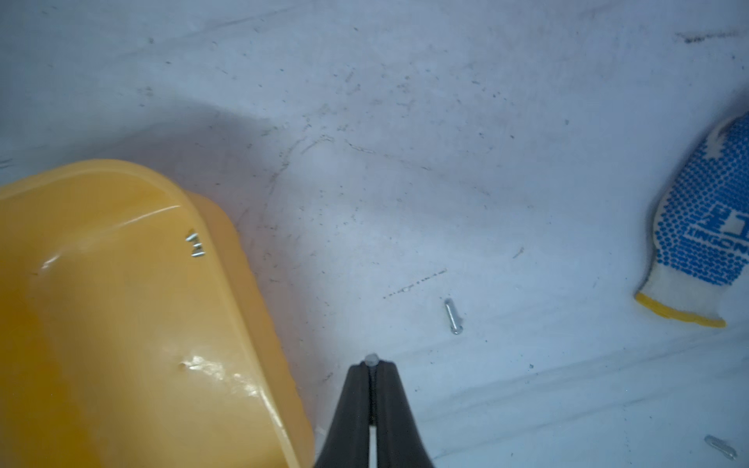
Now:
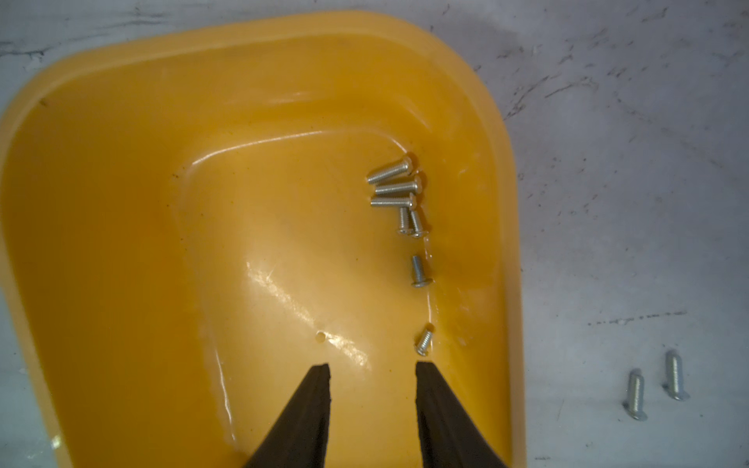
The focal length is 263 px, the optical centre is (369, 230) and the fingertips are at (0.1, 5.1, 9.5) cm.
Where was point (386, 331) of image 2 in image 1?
[233, 347]
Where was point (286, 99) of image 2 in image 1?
[100, 204]
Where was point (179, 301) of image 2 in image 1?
[49, 370]
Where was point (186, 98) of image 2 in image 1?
[18, 223]
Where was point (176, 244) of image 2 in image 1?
[41, 326]
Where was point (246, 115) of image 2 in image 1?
[78, 219]
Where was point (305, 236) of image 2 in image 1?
[150, 293]
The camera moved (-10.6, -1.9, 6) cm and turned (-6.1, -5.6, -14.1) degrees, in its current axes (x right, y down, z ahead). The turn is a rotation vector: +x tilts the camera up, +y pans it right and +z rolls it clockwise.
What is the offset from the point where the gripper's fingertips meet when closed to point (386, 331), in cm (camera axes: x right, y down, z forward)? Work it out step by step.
Same point in image 1: (233, 347)
Lens distortion: small
With the camera's turn undone = (233, 347) rotated by (6.1, 5.6, 14.1) degrees = (249, 280)
Disparity in x = 249 - 386 = -137 px
Pixels from centre = 249 - 369 = -120 px
Depth = (focal length * move right - pixels from centre * move ahead) / disparity = (263 * (-10.6) - (-120) * 6) / (-137) = (-2787.8 - (-720)) / (-137) = -2067.8 / (-137) = 15.1 cm
Right of the camera ≈ 1.0 cm
Down from the camera ≈ 5.4 cm
Offset = (right, down, depth) - fingertips = (1.0, 5.4, 15.1) - (0.1, 5.1, 9.5) = (0.9, 0.3, 5.6) cm
Between the fingers? no
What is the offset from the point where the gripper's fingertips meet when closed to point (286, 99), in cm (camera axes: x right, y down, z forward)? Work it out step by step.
Same point in image 1: (100, 204)
Lens distortion: small
With the camera's turn undone = (100, 204) rotated by (6.1, 5.6, 14.1) degrees = (158, 121)
Disparity in x = 158 - 286 = -128 px
Pixels from centre = 158 - 369 = -211 px
Depth = (focal length * move right - pixels from centre * move ahead) / disparity = (263 * (-10.6) - (-211) * 6) / (-128) = (-2787.8 - (-1266)) / (-128) = -1521.8 / (-128) = 11.9 cm
Right of the camera ≈ -3.8 cm
Down from the camera ≈ -5.5 cm
Offset = (right, down, depth) - fingertips = (-3.8, -5.5, 11.9) - (0.1, 5.1, 9.5) = (-3.9, -10.6, 2.4) cm
Between the fingers? no
